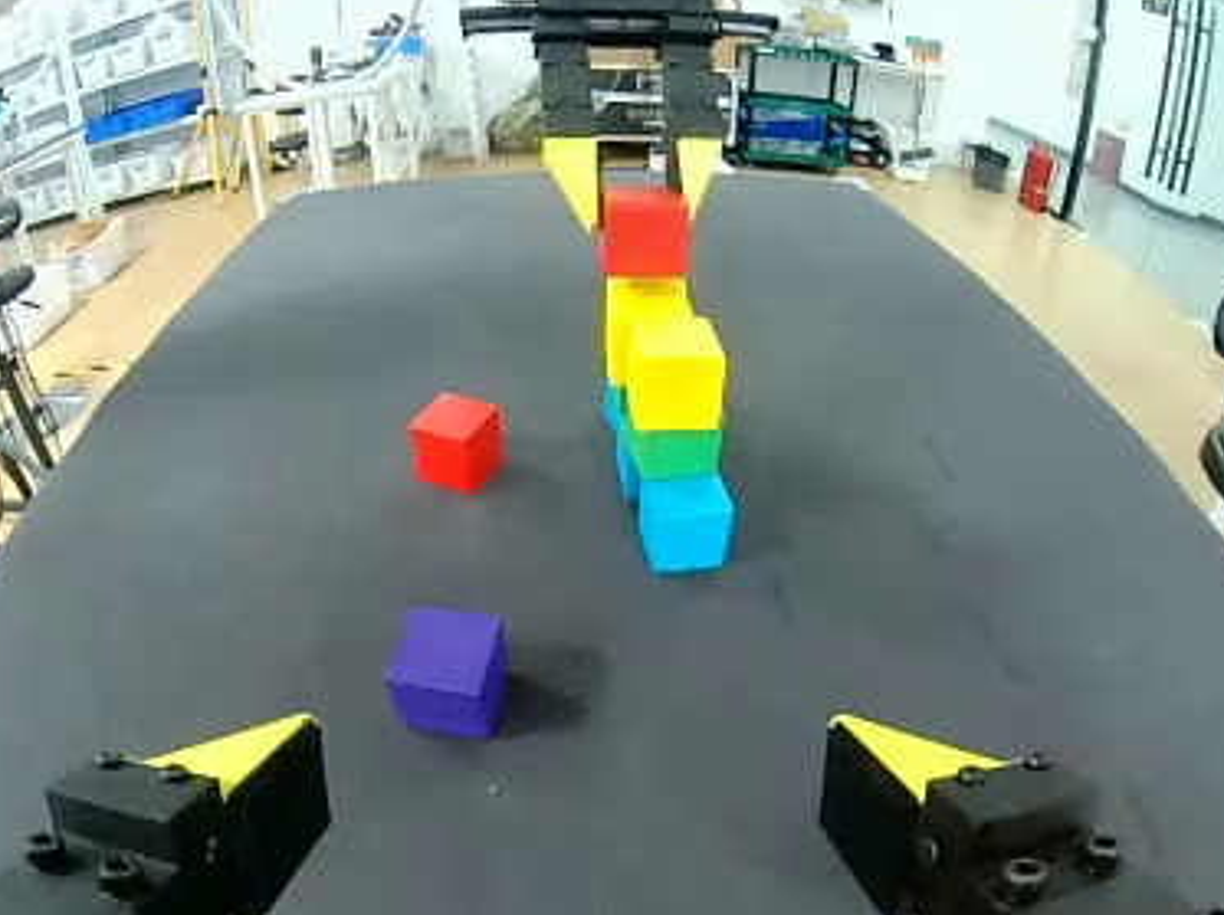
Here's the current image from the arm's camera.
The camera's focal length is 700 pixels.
Question: Which way, left or right, should the blue cube at column 690, row 509 be dragged across the image to reach the purple cube at column 451, row 657? Return JSON.
Answer: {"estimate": "left"}

Question: The red cube at column 457, row 434: which way does the blue cube at column 690, row 509 have to move to get there, right or left? Return JSON.
Answer: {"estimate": "left"}

Question: Quick check: is the yellow cube at column 677, row 359 less than 10 mm wide? Return JSON.
Answer: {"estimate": false}

Question: What horizontal direction, left or right, takes the yellow cube at column 677, row 359 to the red cube at column 457, row 434 in this picture? Return JSON.
Answer: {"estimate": "left"}

